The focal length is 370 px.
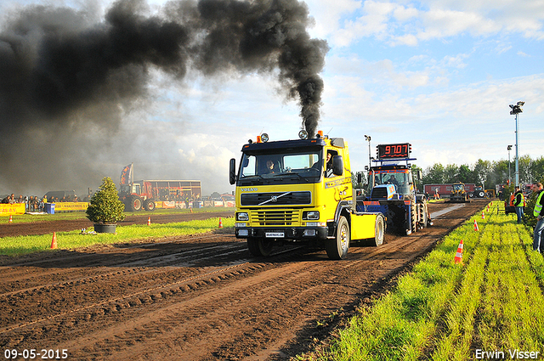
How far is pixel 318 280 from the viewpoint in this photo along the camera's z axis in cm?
707

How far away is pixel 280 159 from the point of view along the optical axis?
906 centimetres

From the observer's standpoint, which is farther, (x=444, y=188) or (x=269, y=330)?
(x=444, y=188)

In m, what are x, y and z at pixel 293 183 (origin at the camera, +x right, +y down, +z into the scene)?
(0.51, 0.06, 8.59)

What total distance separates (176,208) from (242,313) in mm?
47997

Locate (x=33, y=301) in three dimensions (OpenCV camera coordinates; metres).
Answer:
(-3.74, 1.91, 5.76)

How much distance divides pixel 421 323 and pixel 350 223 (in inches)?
219

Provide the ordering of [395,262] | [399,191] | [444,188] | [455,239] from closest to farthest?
[395,262] < [455,239] < [399,191] < [444,188]

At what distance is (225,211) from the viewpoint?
4425 centimetres

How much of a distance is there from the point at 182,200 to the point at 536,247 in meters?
50.7

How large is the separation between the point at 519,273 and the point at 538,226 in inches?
107

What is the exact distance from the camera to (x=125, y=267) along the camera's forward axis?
854 centimetres

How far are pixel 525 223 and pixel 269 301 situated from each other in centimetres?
1510

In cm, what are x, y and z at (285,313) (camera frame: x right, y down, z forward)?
(18, 185, 509)

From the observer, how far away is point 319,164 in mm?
8703

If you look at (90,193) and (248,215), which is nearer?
(248,215)

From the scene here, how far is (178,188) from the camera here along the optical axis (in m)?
55.2

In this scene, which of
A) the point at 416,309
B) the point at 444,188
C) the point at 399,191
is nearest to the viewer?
the point at 416,309

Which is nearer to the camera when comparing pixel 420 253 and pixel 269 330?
pixel 269 330

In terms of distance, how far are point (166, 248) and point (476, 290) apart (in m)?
9.30

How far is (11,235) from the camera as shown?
15852mm

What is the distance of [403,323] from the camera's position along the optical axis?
432cm

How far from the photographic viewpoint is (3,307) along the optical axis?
5484 millimetres
